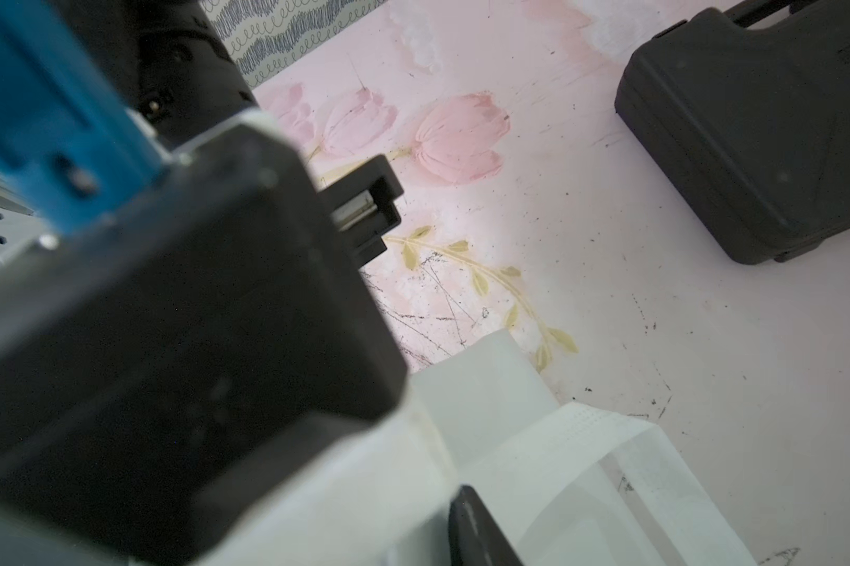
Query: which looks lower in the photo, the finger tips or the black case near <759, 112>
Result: The finger tips.
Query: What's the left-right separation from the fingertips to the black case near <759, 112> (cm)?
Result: 26.6 centimeters to the right.
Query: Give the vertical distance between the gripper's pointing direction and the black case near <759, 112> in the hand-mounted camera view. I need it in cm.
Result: 9.2 centimeters up.
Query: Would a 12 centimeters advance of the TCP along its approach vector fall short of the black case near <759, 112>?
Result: Yes.
